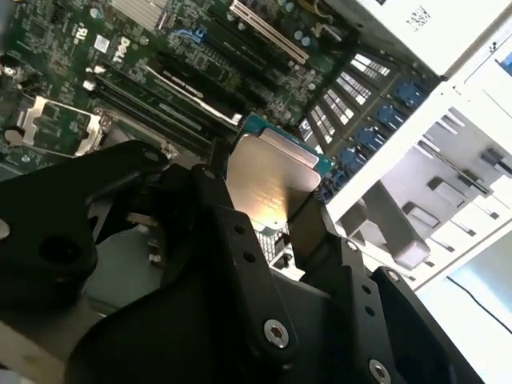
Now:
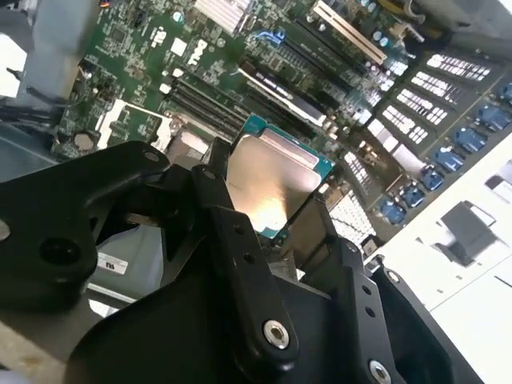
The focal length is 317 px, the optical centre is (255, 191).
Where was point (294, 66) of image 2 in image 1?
[220, 64]
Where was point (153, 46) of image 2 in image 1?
[75, 42]
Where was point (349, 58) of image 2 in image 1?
[273, 57]
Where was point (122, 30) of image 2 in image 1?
[42, 26]
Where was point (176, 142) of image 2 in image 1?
[108, 139]
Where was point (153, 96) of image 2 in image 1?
[81, 93]
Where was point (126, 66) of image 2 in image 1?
[50, 62]
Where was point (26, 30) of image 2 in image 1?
out of view
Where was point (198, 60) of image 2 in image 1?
[122, 57]
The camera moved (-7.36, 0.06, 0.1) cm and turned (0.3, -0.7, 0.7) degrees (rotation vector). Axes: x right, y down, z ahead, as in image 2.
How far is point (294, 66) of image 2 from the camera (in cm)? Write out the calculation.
In image 1: (220, 64)
Lens distortion: small
With the camera's turn undone = (220, 64) rotated by (-0.3, 0.7, -0.7) degrees = (222, 66)
Disparity in x = 222 - 294 = -72 px
Pixels from centre = 222 - 255 = -33 px
Depth = (focal length · move right - pixels from centre · move ahead) / disparity = (317 · (-7.36) - (-33) · 0.1) / (-72) = (-2333.12 - (-3.3)) / (-72) = -2329.82 / (-72) = 32.4 cm
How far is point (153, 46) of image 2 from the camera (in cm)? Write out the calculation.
In image 1: (75, 42)
Lens distortion: small
With the camera's turn undone = (75, 42) rotated by (-0.3, 0.7, -0.7) degrees = (79, 47)
Disparity in x = 79 - 153 = -74 px
Pixels from centre = 79 - 255 = -176 px
Depth = (focal length · move right - pixels from centre · move ahead) / disparity = (317 · (-7.36) - (-176) · 0.1) / (-74) = (-2333.12 - (-17.6)) / (-74) = -2315.52 / (-74) = 31.3 cm
